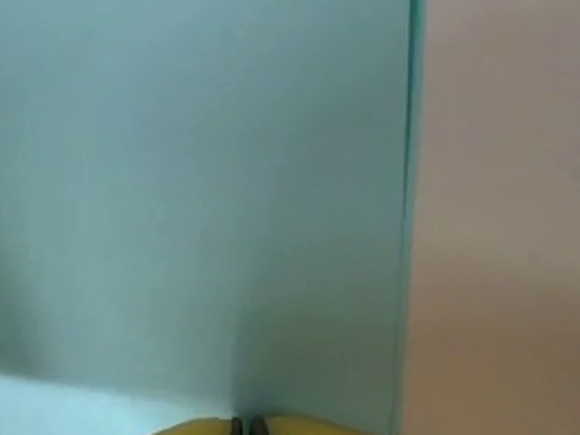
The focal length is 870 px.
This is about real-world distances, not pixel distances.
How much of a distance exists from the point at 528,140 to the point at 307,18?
0.02 meters

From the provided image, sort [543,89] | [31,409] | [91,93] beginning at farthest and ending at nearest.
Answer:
[31,409], [91,93], [543,89]

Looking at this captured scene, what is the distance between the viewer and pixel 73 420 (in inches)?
4.48

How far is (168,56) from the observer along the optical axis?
0.08 meters

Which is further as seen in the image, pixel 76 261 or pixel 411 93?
pixel 76 261

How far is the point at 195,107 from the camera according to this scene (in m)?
0.08

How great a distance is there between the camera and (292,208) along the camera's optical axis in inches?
3.18

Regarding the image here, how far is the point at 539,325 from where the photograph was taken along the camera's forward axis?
7.2cm

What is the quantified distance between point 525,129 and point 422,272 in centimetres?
1.6

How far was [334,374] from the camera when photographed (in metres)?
0.09

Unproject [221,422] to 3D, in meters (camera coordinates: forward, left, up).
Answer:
(0.088, 0.007, -0.020)

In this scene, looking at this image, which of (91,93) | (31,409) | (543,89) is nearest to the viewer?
(543,89)

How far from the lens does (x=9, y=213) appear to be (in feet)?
0.35

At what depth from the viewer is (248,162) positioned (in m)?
0.08

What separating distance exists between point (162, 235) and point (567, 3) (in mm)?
48

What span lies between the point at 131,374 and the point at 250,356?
0.02m

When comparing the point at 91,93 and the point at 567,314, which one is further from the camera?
the point at 91,93

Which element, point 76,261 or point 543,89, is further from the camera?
point 76,261

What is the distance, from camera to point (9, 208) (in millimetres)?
106

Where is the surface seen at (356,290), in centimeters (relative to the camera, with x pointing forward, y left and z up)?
(8.0, -0.6, -0.6)

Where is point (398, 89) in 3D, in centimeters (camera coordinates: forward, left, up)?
(7.1, -0.9, 1.0)
